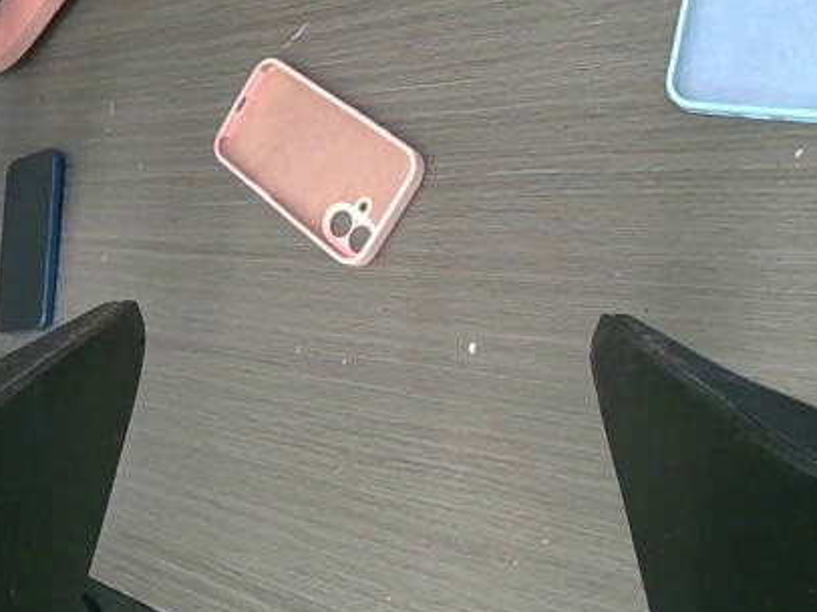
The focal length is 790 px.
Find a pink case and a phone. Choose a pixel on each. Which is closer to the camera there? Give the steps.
Pink case: at (331, 170), depth ≈ 46.8 cm
Phone: at (37, 176), depth ≈ 63.6 cm
Depths: 46.8 < 63.6
Answer: pink case
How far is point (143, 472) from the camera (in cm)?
51.5
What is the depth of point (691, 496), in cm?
10.3
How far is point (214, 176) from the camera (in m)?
0.528
